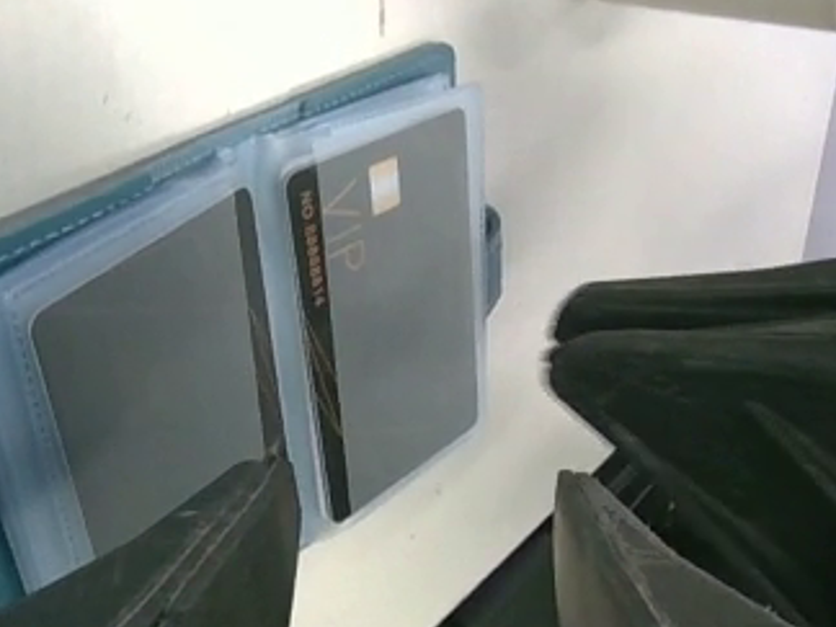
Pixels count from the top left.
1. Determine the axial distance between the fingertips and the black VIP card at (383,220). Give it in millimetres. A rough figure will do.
80
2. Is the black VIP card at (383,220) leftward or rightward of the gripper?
left
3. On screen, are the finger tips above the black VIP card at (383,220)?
no
